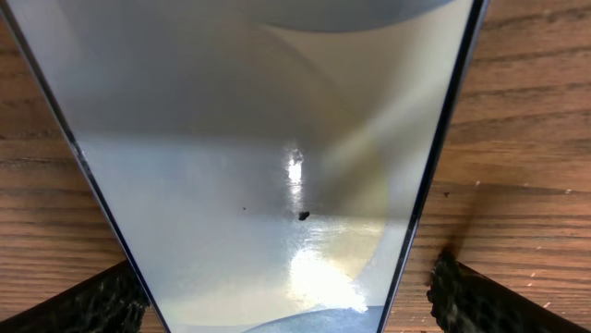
Estimate the vertical offset, in the gripper's own frame, from the end-effector axis to the phone at pixel column 253, row 111.

5.5 cm up

What side-to-side motion aligns the claw with the phone at pixel column 253, row 111?

0.8 cm left

Work out how far the phone at pixel column 253, row 111 is from the camera's viewpoint.

approximately 6.3 cm

